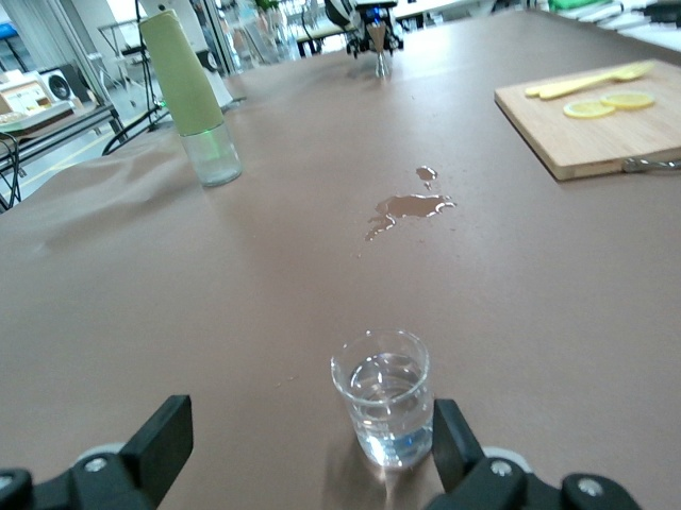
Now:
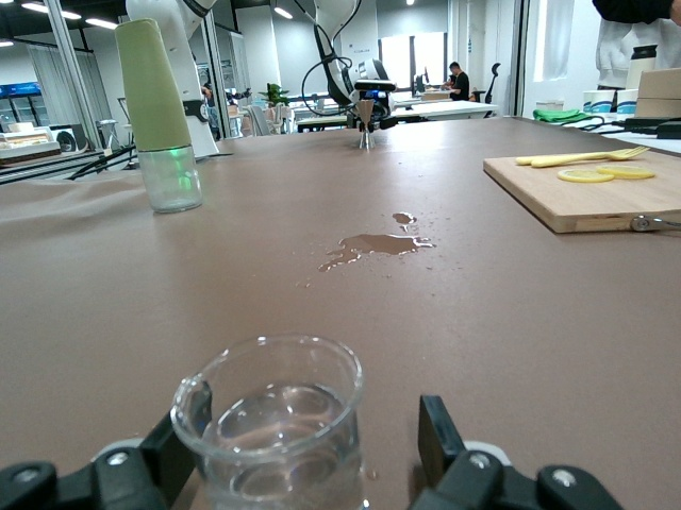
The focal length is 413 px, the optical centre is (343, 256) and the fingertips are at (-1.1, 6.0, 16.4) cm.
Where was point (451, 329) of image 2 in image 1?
[475, 290]
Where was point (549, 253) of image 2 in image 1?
[552, 205]
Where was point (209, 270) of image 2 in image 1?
[276, 247]
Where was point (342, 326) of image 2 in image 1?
[393, 292]
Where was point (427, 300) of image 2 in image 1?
[454, 261]
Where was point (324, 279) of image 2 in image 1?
[371, 248]
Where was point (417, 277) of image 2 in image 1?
[444, 240]
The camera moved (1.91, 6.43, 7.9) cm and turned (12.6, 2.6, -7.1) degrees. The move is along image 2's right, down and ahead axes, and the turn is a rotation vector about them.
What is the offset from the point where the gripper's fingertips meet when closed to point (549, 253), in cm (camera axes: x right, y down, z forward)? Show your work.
In image 1: (552, 205)
Lens distortion: small
Corrected for the turn = (552, 205) rotated by (-12.6, -2.6, 7.1) degrees = (529, 321)
Shift in y = 321 - 253 = 68 px
Pixels from centre = 321 - 256 = 65 px
Depth = (focal length * move down - pixels from centre * move ahead) / shift = (413 * 6.43 - 65 * 7.9) / 68 = (2655.59 - 513.5) / 68 = 2142.09 / 68 = 31.5 cm
Right of the camera ~ 15.8 cm
Down from the camera ~ -0.3 cm
From the fingertips = (right, down, depth) - fingertips = (15.8, -0.3, 31.5) - (-1.1, 6.0, 16.4) = (16.9, -6.3, 15.1) cm
Between the fingers? no
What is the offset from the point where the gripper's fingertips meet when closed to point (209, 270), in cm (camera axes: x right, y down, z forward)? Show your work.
In image 1: (276, 247)
Lens distortion: small
Corrected for the turn = (276, 247) rotated by (-12.6, -2.6, 7.1) degrees = (251, 329)
Shift in y = 329 - 270 = 59 px
Pixels from centre = 329 - 256 = 73 px
Depth = (focal length * move down - pixels from centre * move ahead) / shift = (413 * 6.43 - 73 * 7.9) / 59 = (2655.59 - 576.7) / 59 = 2078.89 / 59 = 35.2 cm
Right of the camera = (x - centre x) * depth / focal length = (209 - 343) * 35.2 / 413 = -11.4 cm
Down from the camera = (y - centre y) * depth / focal length = (270 - 256) * 35.2 / 413 = 1.2 cm
From the fingertips = (right, down, depth) - fingertips = (-11.4, 1.2, 35.2) - (-1.1, 6.0, 16.4) = (-10.3, -4.8, 18.8) cm
Between the fingers? no
